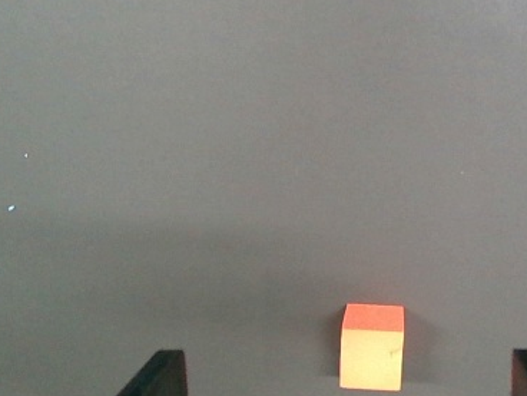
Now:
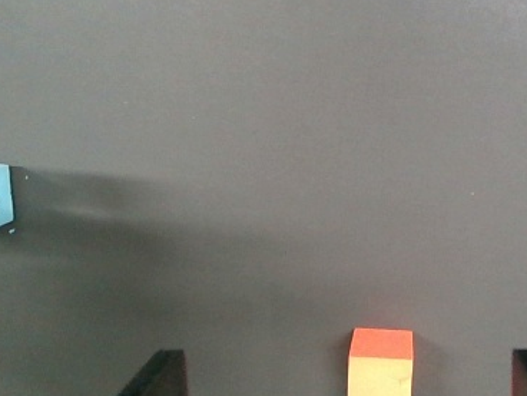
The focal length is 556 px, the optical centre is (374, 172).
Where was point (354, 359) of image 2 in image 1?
[346, 332]
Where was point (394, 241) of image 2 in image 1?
[386, 219]
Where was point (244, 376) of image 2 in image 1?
[239, 350]
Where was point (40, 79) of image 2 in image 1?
[41, 59]
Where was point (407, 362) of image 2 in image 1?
[398, 335]
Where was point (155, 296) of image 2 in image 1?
[153, 272]
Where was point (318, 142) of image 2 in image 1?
[313, 122]
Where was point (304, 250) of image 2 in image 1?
[298, 227]
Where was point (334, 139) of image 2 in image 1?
[328, 119]
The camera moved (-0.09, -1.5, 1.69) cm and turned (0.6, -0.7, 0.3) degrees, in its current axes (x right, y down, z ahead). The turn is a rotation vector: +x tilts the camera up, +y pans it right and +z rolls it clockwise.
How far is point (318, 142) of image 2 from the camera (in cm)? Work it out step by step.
Same point in image 1: (313, 122)
Lens distortion: small
Without the rotation = (313, 122) rotated by (-0.6, 0.7, -0.3) degrees = (320, 128)
Disparity in y = 128 - 142 = -14 px
Pixels from centre = 128 - 172 = -44 px
Depth = (focal length * move down - pixels from centre * move ahead) / disparity = (556 * (-1.5) - (-44) * 1.69) / (-14) = (-834 - (-74.36)) / (-14) = -759.64 / (-14) = 54.3 cm
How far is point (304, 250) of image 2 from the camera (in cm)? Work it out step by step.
Same point in image 1: (298, 227)
Lens distortion: small
Without the rotation = (298, 227) rotated by (-0.6, 0.7, -0.3) degrees = (305, 233)
Disparity in y = 233 - 250 = -17 px
Pixels from centre = 233 - 172 = 61 px
Depth = (focal length * move down - pixels from centre * move ahead) / disparity = (556 * (-1.5) - 61 * 1.69) / (-17) = (-834 - 103.09) / (-17) = -937.09 / (-17) = 55.1 cm
